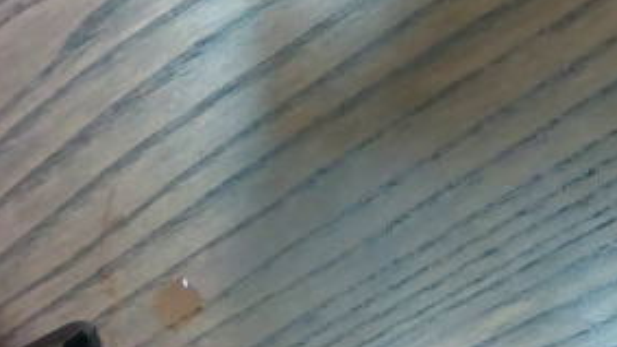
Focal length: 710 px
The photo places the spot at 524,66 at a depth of 16.1 centimetres.
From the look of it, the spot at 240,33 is 17.0 centimetres from the camera.
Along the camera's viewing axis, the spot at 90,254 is 19.9 centimetres out.
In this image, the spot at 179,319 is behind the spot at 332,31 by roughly 3.6 centimetres.
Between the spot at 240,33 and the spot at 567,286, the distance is 10.5 centimetres.
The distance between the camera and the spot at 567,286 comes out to 18.0 centimetres.
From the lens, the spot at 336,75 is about 17.0 centimetres away.
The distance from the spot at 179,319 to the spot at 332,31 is 8.9 centimetres.
